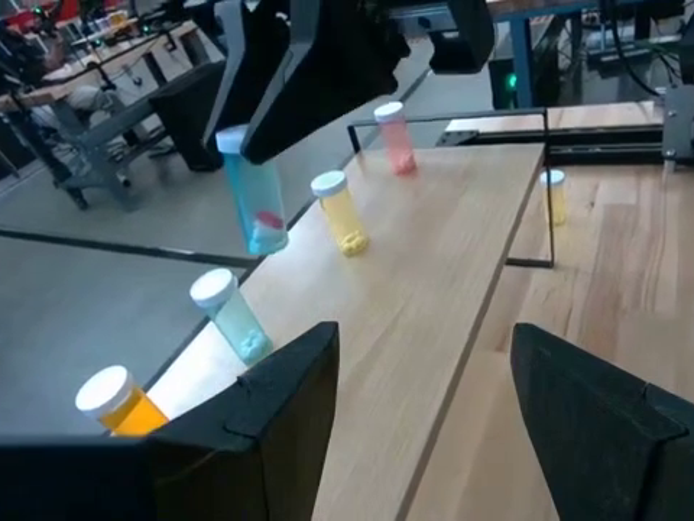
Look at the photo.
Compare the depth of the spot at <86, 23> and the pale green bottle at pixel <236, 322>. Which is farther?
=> spot at <86, 23>
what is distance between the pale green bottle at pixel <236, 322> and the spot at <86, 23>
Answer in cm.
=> 368.5
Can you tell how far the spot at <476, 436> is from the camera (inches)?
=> 14.8
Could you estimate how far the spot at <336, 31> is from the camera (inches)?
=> 8.4
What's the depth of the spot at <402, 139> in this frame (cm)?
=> 42.9
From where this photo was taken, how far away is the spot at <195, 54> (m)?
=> 3.711
